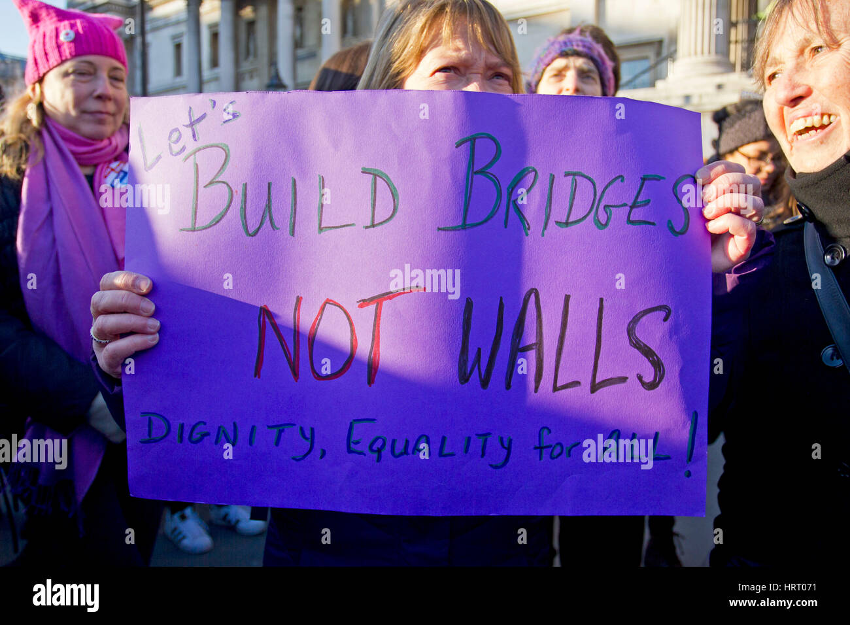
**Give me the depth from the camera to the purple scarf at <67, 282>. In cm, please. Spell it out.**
one hundred fifty-one centimetres

